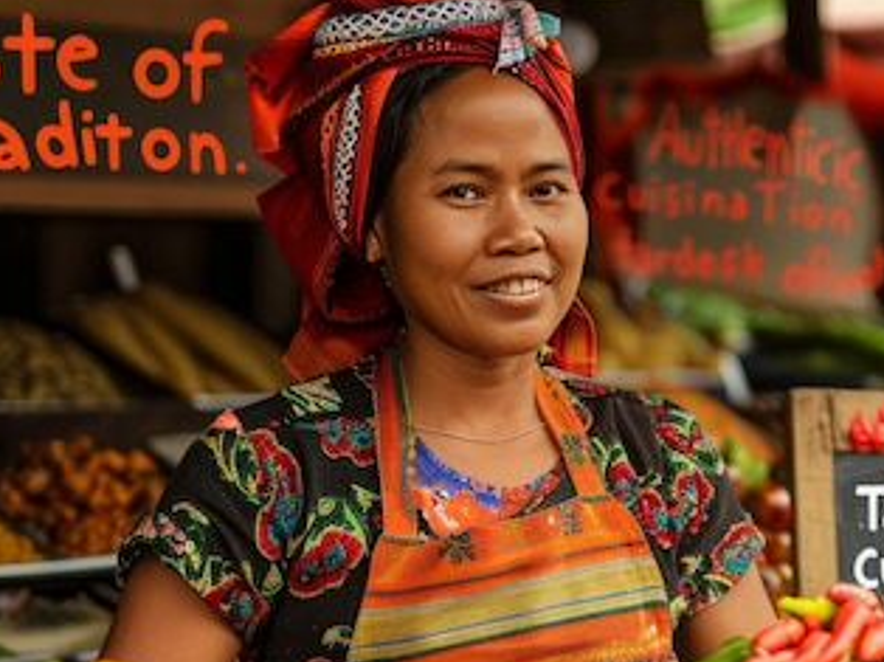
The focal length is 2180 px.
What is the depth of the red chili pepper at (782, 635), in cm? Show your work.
Opposite edges: (751, 644), (806, 626)
True size ≈ 6.2 cm
Size in pixels = sqrt((806 - 751)^2 + (644 - 626)^2) = 58 px
Distance = focal length * true size / size in pixels = 2180 * 6.2 / 58 = 233.0 cm
